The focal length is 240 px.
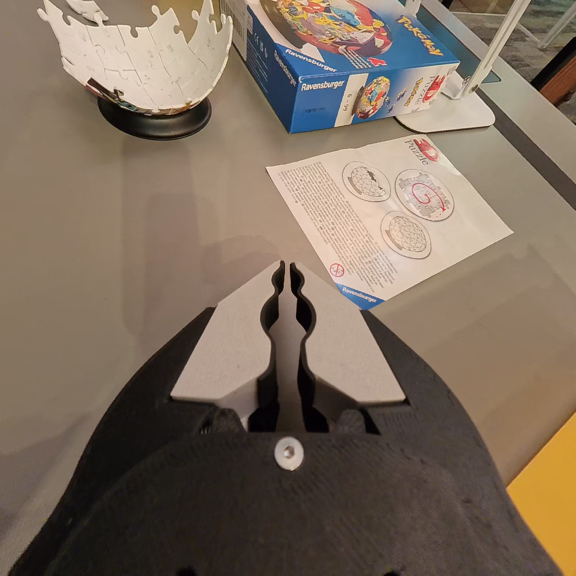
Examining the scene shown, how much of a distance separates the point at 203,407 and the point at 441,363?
0.176 metres

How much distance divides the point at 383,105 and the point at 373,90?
0.029 m

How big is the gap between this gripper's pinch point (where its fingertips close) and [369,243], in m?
0.090

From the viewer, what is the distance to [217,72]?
19.1cm

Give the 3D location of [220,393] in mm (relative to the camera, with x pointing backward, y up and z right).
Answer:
(-65, -28, -18)

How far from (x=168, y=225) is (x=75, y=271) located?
62 millimetres

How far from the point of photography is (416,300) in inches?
7.57

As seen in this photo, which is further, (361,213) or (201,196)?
(361,213)

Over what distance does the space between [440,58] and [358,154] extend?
129 millimetres

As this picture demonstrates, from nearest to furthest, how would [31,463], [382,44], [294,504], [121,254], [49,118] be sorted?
[294,504] → [31,463] → [121,254] → [49,118] → [382,44]

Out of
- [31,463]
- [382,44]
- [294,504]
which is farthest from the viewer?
[382,44]

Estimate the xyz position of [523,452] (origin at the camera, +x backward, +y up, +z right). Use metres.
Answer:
(-0.161, -0.110, 0.157)

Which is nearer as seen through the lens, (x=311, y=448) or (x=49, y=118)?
(x=311, y=448)

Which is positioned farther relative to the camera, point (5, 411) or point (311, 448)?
point (5, 411)

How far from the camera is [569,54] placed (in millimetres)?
1193

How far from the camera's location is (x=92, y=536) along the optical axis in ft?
0.129

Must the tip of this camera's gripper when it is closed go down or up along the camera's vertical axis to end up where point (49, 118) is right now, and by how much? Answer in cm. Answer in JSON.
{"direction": "up", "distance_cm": 11.8}

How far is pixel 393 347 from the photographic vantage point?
79 millimetres

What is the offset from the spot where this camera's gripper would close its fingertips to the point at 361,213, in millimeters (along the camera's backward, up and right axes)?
(-65, 52, 65)

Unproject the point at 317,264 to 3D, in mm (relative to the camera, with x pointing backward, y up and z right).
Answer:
(-187, 18, 23)

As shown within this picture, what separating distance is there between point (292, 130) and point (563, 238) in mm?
310

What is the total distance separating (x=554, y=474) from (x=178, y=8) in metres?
0.555

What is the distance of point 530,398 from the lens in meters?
0.178

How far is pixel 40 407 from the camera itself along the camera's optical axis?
0.398 ft

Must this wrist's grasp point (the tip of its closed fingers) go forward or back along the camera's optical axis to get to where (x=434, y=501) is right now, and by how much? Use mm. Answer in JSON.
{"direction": "back", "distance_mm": 109}

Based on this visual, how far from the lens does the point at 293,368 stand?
153mm

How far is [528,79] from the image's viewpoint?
7.176 ft
